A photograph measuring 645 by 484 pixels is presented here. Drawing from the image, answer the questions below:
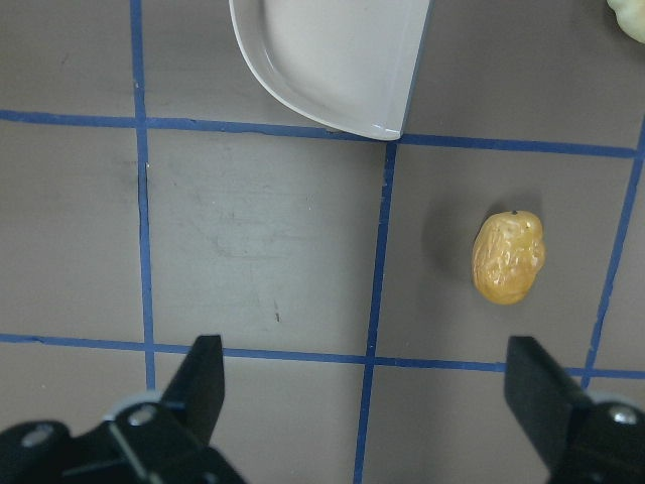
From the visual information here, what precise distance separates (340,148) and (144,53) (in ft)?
0.650

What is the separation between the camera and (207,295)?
0.469 meters

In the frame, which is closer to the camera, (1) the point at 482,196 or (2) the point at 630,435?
(2) the point at 630,435

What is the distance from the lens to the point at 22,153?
438mm

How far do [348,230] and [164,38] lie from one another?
0.801 feet

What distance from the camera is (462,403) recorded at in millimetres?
496

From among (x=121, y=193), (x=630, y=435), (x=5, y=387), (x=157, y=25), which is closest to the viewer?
(x=630, y=435)

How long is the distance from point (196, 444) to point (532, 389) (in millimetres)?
88

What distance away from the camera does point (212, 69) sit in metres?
0.429

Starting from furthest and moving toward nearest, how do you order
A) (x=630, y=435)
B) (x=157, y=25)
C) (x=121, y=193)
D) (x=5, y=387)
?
(x=5, y=387) → (x=121, y=193) → (x=157, y=25) → (x=630, y=435)

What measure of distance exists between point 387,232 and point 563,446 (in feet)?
1.167

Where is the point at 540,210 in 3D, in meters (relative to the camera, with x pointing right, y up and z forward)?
(0.210, 0.030, 0.457)

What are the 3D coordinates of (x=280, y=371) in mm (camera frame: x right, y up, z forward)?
(-48, -136, 486)

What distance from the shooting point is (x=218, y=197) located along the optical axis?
45.0 centimetres

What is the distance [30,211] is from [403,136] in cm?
36.5

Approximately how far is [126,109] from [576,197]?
43.9 centimetres

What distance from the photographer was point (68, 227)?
45.2cm

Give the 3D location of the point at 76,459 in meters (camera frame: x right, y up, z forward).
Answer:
(-0.053, -0.046, 0.098)

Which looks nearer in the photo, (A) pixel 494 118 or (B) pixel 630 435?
(B) pixel 630 435

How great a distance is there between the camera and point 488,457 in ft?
1.666

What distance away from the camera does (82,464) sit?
0.315ft

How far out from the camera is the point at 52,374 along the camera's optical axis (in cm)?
48.1

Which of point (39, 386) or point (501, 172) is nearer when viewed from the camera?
point (501, 172)
